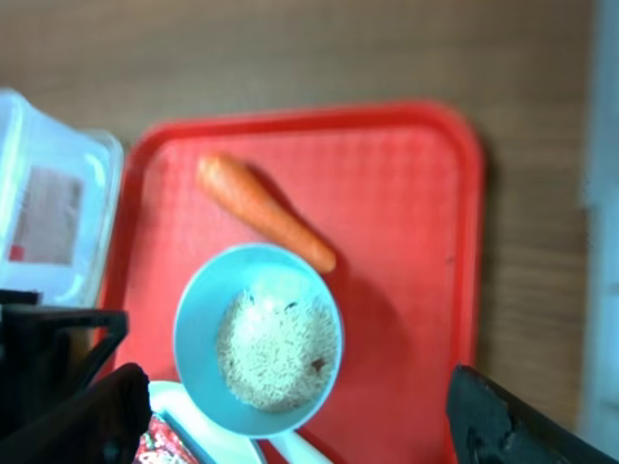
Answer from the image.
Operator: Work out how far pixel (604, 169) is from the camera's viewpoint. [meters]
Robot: 0.223 m
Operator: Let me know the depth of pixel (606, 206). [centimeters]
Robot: 21.2 cm
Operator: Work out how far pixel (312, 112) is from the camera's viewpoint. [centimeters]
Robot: 31.1 cm
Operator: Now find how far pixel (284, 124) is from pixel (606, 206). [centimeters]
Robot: 21.5 cm
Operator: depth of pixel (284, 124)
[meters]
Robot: 0.325 m
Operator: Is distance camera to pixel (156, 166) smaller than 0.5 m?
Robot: yes
